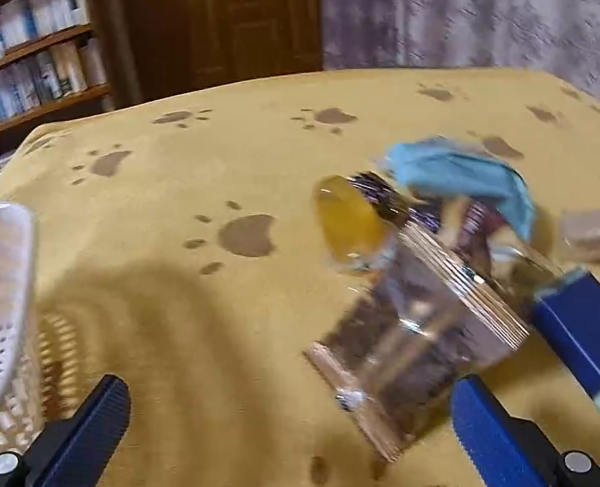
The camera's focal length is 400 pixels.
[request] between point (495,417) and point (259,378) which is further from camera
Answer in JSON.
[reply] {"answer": "point (259,378)"}
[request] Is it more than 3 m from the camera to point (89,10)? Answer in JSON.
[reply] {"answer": false}
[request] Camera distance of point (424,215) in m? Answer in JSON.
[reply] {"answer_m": 0.222}
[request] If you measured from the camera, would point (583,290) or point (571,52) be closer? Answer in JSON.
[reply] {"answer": "point (583,290)"}
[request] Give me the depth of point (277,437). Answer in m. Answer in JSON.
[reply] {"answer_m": 0.155}
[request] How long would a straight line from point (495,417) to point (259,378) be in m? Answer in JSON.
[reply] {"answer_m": 0.119}
